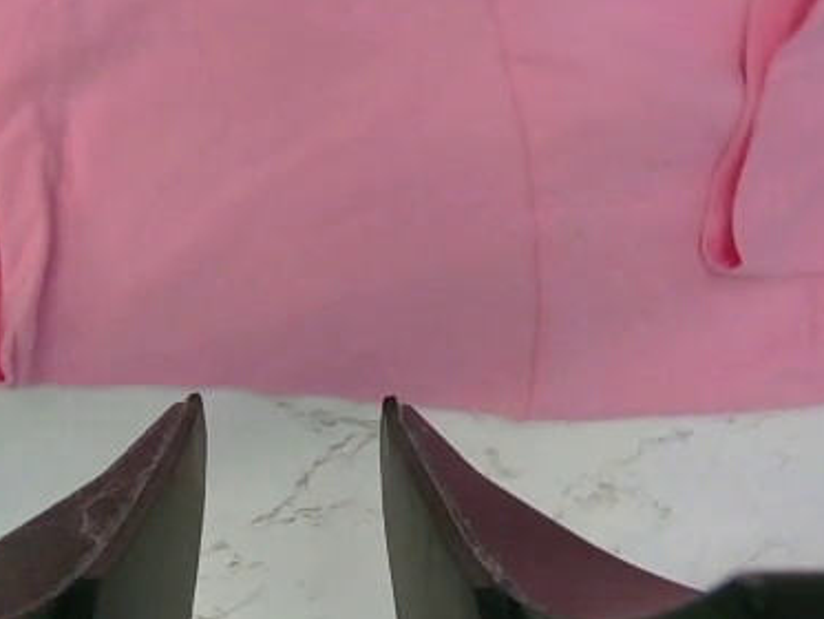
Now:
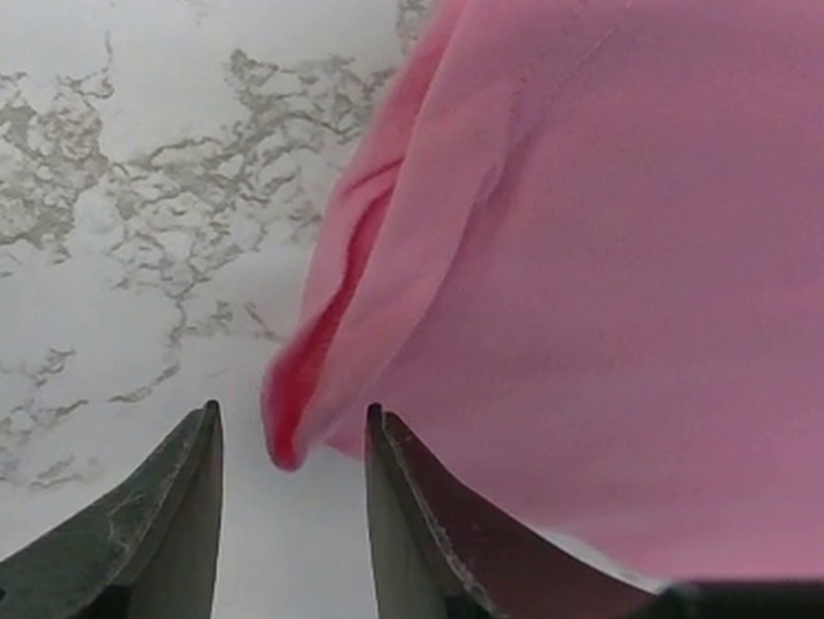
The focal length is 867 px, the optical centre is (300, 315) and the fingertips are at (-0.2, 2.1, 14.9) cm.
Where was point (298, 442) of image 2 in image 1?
[3, 367]
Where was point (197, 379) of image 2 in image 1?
out of view
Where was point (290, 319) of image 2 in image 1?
out of view
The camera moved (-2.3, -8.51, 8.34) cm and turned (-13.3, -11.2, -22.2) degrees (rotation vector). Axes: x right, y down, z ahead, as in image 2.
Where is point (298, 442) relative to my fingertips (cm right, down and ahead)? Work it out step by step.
Match in image 1: (3, 367)
Lens distortion: small
Corrected for the turn = (3, 367) rotated by (13.3, 11.2, 22.2) degrees = (215, 88)
Disparity in y = 88 - 442 = -354 px
Pixels from centre = 88 - 315 = -227 px
Depth = (focal length * move down - pixels from centre * move ahead) / disparity = (867 * (-8.51) - (-227) * 8.34) / (-354) = (-7378.17 - (-1893.18)) / (-354) = -5484.99 / (-354) = 15.5 cm
Right of the camera = (x - centre x) * depth / focal length = (298 - 300) * 15.5 / 867 = 0.0 cm
Down from the camera = (y - centre y) * depth / focal length = (442 - 315) * 15.5 / 867 = 2.3 cm
From the fingertips = (right, down, depth) - fingertips = (0.0, 2.3, 15.5) - (-0.2, 2.1, 14.9) = (0.2, 0.2, 0.6) cm
If I closed now, would that point be between the fingertips? yes
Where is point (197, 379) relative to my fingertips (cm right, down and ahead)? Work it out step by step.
Match in image 1: out of view, so can't triangulate
Estimated depth ~ 17.0 cm
Right of the camera = (x - centre x) * depth / focal length = (197 - 300) * 17.0 / 867 = -2.0 cm
Down from the camera = (y - centre y) * depth / focal length = (379 - 315) * 17.0 / 867 = 1.3 cm
From the fingertips = (right, down, depth) - fingertips = (-2.0, 1.3, 17.0) - (-0.2, 2.1, 14.9) = (-1.8, -0.8, 2.1) cm
If I closed now, would that point be between the fingertips? no
